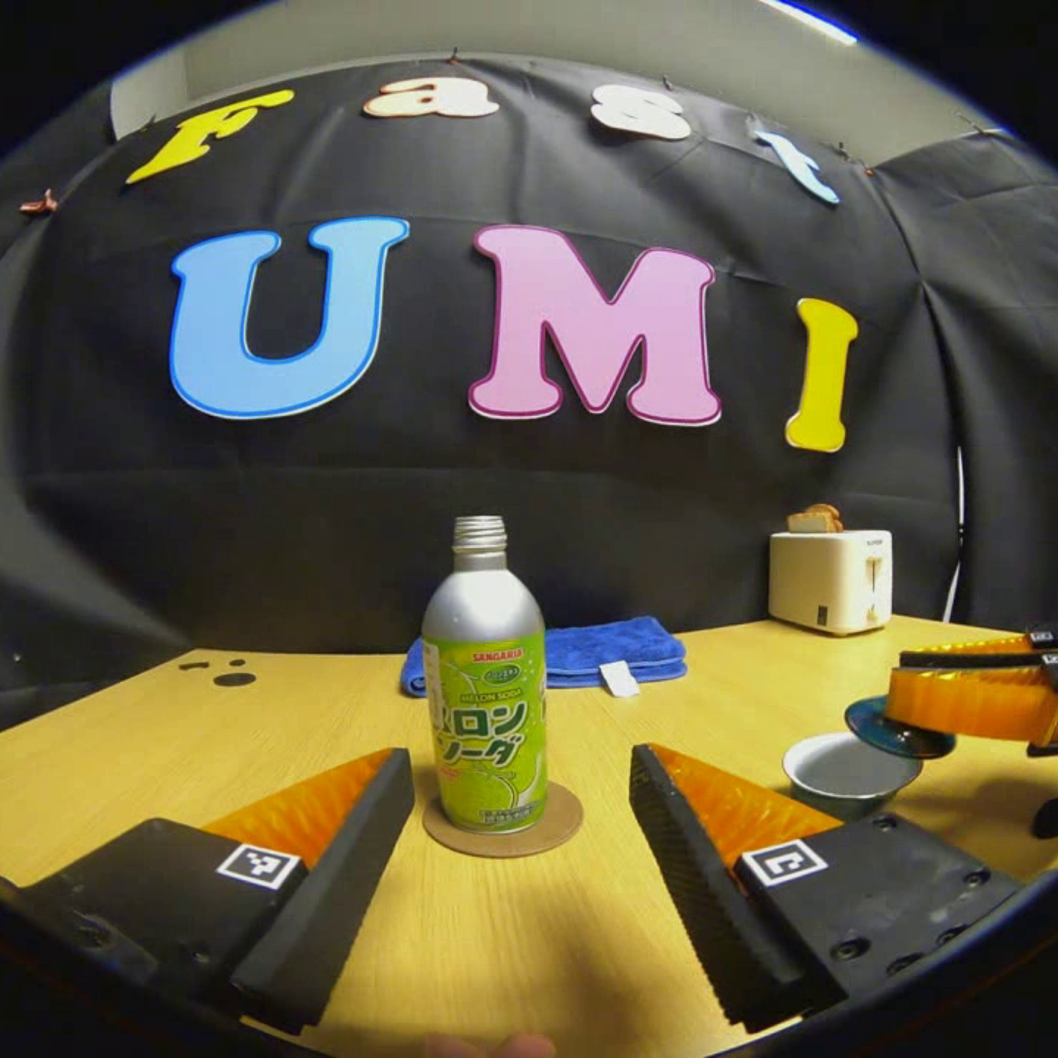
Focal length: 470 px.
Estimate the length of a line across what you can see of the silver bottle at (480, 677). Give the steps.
Real span ≈ 5.8 cm
Edges: (425, 680), (545, 675)
Span in the image = sqrt((545 - 425)^2 + (680 - 675)^2) = 120 px
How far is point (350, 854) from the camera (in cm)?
7.8
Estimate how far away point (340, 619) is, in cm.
57.1
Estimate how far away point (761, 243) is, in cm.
58.1
